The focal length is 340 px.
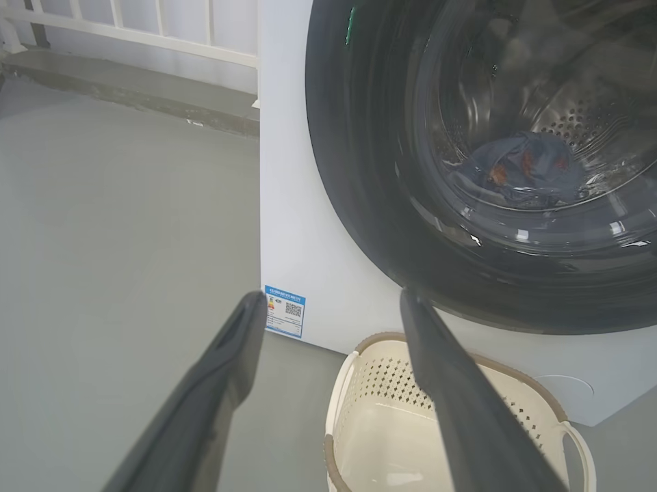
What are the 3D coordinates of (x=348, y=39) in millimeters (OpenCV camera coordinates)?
(15, -152, 237)

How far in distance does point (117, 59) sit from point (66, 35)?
0.181m

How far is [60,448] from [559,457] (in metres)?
0.597

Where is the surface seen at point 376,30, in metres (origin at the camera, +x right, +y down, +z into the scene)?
(0.036, -0.162, 0.239)

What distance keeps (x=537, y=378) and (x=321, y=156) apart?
420 mm

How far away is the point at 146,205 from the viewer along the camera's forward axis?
765mm

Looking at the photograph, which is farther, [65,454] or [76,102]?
[76,102]

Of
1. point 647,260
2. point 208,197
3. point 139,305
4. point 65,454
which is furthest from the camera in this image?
point 208,197

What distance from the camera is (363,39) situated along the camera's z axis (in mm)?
241

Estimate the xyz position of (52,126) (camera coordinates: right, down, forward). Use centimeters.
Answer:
(-78.1, -34.0, 92.9)

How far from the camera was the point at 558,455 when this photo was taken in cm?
36.9

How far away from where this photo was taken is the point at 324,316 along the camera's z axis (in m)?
0.488

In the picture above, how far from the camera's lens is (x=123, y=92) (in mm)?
1002

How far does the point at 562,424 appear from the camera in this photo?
0.377 metres

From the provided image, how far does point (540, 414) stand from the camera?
403 mm

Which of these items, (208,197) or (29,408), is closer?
(29,408)

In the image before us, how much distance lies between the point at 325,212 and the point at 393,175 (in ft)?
0.325

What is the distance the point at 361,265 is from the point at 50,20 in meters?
1.248

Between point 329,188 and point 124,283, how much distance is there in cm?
48.2

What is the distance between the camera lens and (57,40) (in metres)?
1.058

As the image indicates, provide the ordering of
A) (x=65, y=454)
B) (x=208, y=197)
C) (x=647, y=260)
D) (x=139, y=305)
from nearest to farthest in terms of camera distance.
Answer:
(x=647, y=260) → (x=65, y=454) → (x=139, y=305) → (x=208, y=197)

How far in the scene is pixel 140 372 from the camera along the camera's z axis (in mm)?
493

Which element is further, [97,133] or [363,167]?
[97,133]
